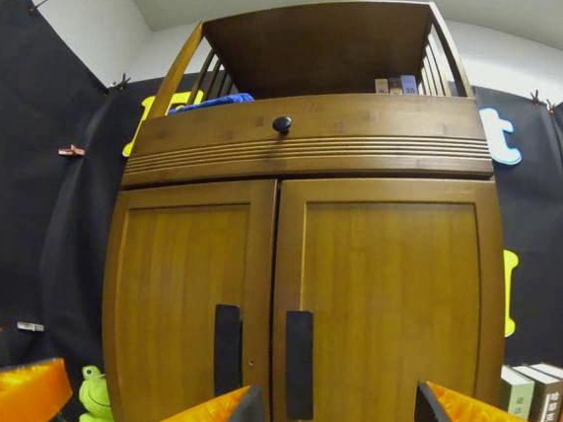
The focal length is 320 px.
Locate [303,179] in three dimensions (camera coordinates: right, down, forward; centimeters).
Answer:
(2.8, -4.6, 40.9)

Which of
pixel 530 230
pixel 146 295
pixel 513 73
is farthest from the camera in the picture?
pixel 513 73

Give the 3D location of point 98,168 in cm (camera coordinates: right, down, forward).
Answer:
(-70.9, -20.3, 106.1)

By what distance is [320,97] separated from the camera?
463 mm

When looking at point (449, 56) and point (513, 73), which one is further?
point (513, 73)

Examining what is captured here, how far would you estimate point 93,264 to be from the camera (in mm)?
939

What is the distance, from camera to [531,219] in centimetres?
85.5

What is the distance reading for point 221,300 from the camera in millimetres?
380

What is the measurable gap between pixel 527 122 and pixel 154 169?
138.6cm

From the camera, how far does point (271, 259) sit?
38.3 cm

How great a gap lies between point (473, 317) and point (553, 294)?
853mm

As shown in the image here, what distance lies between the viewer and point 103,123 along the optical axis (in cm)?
112.8

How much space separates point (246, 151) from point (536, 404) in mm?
645

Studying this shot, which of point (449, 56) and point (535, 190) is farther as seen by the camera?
point (535, 190)

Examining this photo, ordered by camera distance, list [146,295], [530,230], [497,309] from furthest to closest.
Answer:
[530,230], [146,295], [497,309]

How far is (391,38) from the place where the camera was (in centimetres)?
70.3

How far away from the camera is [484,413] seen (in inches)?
3.06

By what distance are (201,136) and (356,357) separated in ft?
1.393

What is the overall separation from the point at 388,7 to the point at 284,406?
932mm

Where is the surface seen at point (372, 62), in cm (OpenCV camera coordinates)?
(24.2, -50.3, 80.8)

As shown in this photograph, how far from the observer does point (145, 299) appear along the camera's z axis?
40.8 cm

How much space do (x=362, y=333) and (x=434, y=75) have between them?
2.347 ft

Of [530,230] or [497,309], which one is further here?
[530,230]
